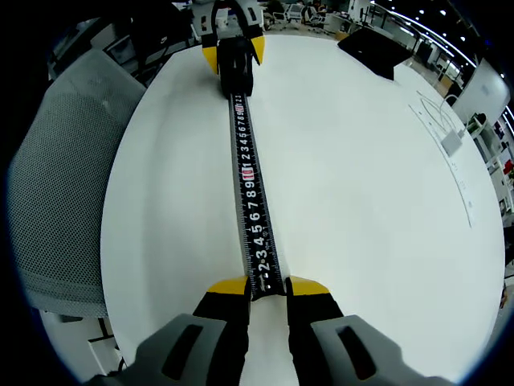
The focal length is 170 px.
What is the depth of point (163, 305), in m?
0.11
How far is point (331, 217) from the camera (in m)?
0.15
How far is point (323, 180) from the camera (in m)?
0.16
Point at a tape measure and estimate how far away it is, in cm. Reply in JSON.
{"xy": [255, 232], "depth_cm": 13.2}
